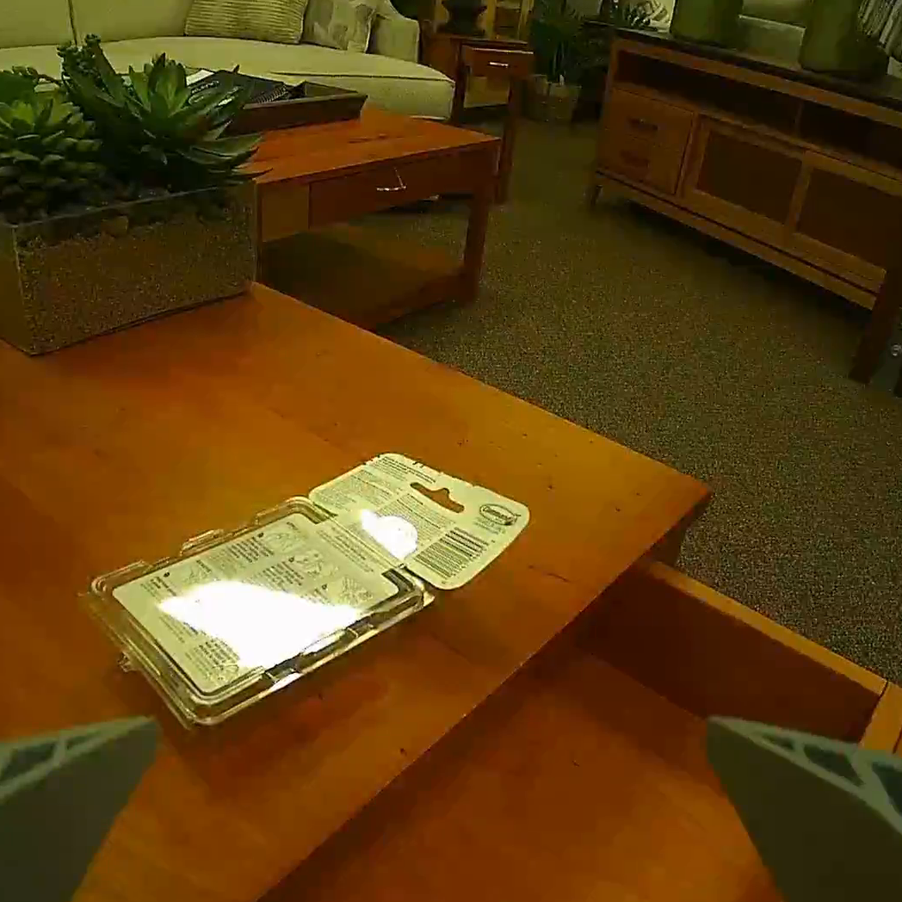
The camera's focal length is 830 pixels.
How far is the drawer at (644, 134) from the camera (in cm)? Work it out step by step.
Actual size ≈ 30.0 cm
Endpoints: (629, 179), (657, 100)
Size in pixels = √((657 − 629)² + (179 − 100)²) = 84 px
Depth = focal length × actual size / size in pixels = 830 × 30.0 / 84 = 296.4 cm
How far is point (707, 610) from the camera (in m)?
0.446
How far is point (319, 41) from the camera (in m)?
2.984
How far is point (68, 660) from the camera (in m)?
0.328
